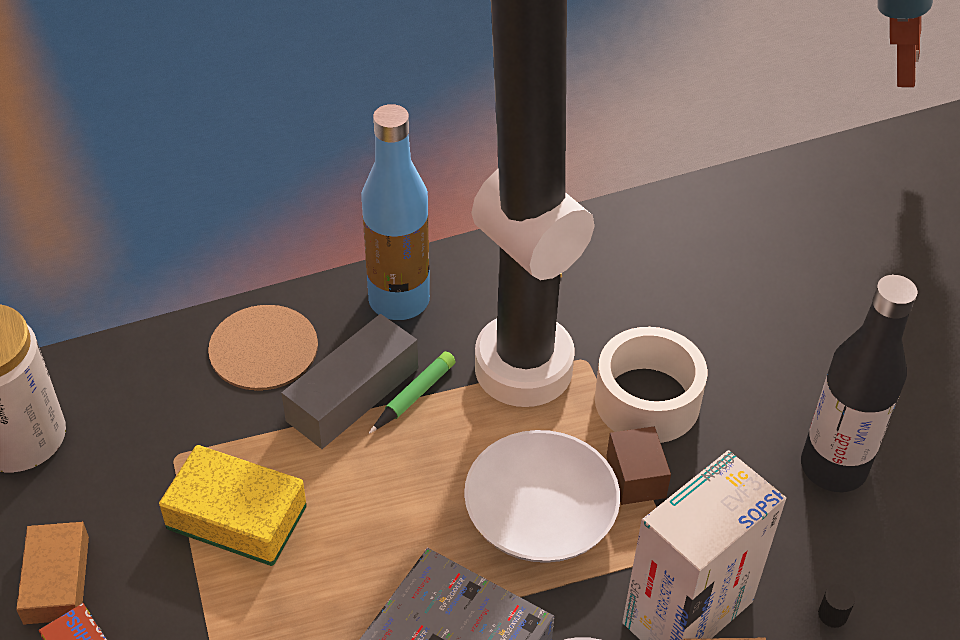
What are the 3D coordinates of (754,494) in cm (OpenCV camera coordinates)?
(20.3, 12.9, 102.2)

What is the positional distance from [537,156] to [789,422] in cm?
38.5

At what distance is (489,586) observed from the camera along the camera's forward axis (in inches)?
42.78

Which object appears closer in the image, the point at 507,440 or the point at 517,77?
the point at 517,77

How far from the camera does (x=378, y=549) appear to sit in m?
1.164

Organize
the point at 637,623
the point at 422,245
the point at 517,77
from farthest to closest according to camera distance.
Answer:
the point at 422,245
the point at 637,623
the point at 517,77

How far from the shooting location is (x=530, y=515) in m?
1.184

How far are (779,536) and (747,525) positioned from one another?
0.620 ft

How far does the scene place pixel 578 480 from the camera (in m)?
1.202

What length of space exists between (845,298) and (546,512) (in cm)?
39.6

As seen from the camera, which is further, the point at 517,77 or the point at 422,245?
the point at 422,245

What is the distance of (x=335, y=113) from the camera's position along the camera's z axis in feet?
9.338

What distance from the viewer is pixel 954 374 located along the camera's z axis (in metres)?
1.300

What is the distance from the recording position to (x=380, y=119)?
1177mm

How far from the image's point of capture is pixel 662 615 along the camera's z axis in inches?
41.74

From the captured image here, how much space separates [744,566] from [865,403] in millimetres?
174

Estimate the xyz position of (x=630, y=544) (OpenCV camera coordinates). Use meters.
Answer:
(0.127, 0.190, 1.171)
